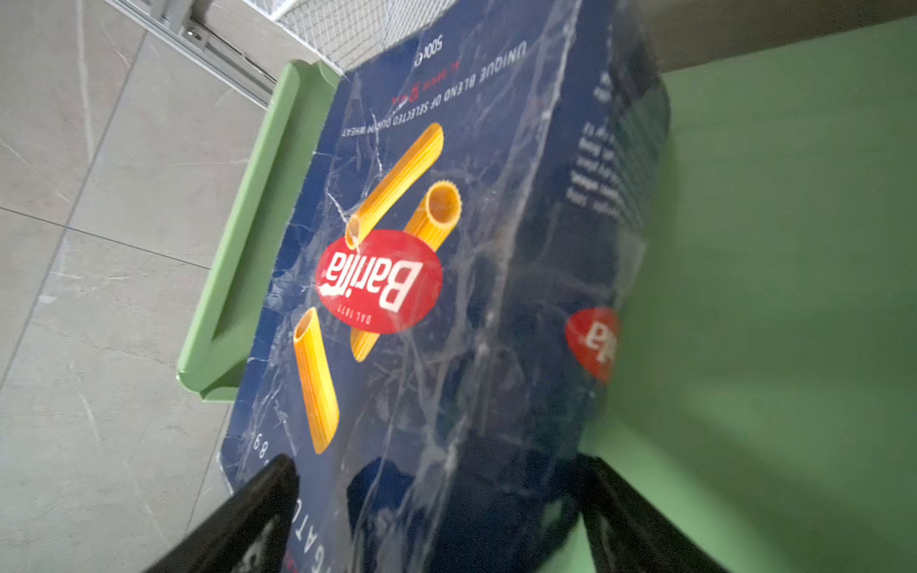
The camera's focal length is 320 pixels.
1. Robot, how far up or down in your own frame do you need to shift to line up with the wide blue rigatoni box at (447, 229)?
Up 6 cm.
